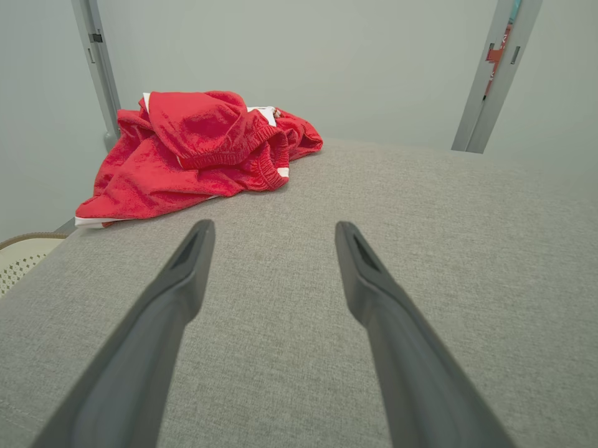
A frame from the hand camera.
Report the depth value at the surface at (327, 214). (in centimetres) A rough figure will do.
31 cm

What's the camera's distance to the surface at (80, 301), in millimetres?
220 mm

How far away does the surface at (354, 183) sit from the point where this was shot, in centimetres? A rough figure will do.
36 cm

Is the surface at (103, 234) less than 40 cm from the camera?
Yes

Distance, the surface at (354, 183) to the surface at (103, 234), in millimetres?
277 mm

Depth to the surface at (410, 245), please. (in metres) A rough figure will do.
0.28 m

